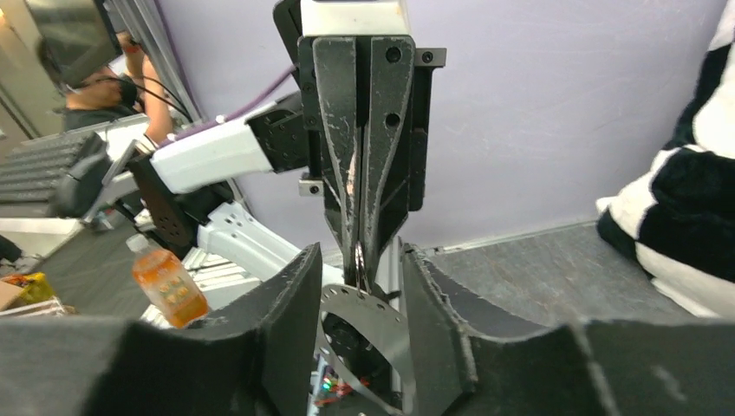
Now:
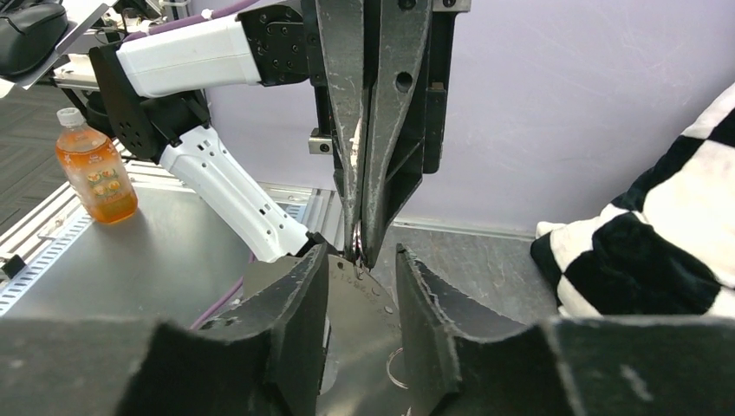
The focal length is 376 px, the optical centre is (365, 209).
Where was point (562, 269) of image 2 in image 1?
[634, 235]
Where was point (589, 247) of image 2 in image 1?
[652, 201]
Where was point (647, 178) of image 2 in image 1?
[691, 109]
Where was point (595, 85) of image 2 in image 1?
[590, 44]
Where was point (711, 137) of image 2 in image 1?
[733, 39]
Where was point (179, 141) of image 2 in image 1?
[208, 220]
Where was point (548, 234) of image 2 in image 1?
[607, 207]
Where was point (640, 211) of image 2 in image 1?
[693, 142]
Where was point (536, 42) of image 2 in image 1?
[510, 31]
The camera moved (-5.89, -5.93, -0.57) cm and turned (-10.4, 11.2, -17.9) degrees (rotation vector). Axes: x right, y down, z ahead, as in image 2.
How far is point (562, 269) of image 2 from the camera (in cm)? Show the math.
In image 1: (634, 235)
Lens distortion: small
With the camera's turn undone = (634, 235) rotated by (10.4, -11.2, 17.9) degrees = (526, 230)
Shift in y = 230 - 269 = -39 px
Pixels from centre = 230 - 209 = 21 px
Depth = (focal length × move down - pixels from centre × move ahead) / shift = (376 × (-5.93) - 21 × (-0.57)) / (-39) = (-2229.68 - (-11.97)) / (-39) = -2217.71 / (-39) = 56.9 cm
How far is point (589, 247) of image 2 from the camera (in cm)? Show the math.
In image 1: (652, 201)
Lens distortion: small
With the camera's turn undone = (652, 201) rotated by (10.4, -11.2, 17.9) degrees = (551, 206)
Shift in y = 206 - 247 = -41 px
Pixels from centre = 206 - 209 = -3 px
Depth = (focal length × move down - pixels from centre × move ahead) / shift = (376 × (-5.93) - (-3) × (-0.57)) / (-41) = (-2229.68 - 1.71) / (-41) = -2231.39 / (-41) = 54.4 cm
